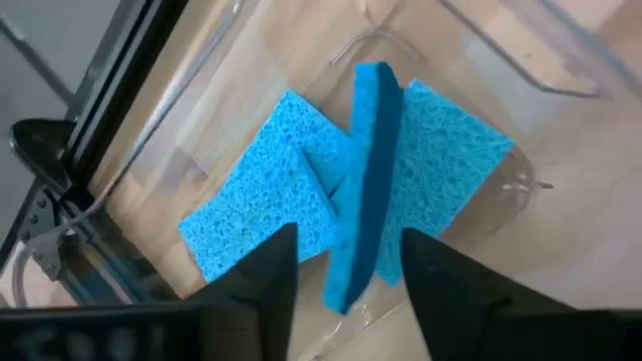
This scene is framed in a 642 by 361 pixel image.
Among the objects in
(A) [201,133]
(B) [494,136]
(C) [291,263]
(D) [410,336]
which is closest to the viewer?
(C) [291,263]

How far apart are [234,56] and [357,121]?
0.392 feet

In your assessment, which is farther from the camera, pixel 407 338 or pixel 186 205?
pixel 186 205

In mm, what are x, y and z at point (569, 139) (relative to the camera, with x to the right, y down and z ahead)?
(124, -22, 163)

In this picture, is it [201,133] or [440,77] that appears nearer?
[440,77]

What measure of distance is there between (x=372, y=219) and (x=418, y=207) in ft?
0.084

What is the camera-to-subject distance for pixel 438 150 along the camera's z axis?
0.164 meters

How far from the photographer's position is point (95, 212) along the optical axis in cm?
27.2

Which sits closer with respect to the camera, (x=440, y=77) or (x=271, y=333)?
(x=271, y=333)

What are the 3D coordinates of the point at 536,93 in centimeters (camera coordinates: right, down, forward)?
(10.9, -4.6, 16.6)

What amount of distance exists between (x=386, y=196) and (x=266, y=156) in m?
0.075

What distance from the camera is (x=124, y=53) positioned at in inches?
9.31

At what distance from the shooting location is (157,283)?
0.847ft

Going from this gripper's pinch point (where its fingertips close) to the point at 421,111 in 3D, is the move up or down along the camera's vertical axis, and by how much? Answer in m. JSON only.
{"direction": "up", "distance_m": 0.056}

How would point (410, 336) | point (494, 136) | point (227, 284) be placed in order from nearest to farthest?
point (227, 284)
point (494, 136)
point (410, 336)

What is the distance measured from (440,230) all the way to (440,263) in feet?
0.310

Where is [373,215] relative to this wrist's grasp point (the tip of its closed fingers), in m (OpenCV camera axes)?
(0.015, -0.003, 0.056)

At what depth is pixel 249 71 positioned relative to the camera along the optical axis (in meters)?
0.220

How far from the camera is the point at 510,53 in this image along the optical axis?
16.8 centimetres

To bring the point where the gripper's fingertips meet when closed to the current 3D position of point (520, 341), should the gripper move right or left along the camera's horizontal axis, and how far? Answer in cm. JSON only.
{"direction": "right", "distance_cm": 2.2}

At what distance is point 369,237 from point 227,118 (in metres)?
0.132

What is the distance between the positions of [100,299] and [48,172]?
111 mm

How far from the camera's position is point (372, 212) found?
164mm

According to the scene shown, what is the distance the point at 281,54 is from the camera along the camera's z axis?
21.1 cm

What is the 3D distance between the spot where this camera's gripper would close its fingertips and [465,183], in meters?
0.083

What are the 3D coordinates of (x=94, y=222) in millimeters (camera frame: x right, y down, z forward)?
(-192, 32, 269)

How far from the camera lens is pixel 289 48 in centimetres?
20.9
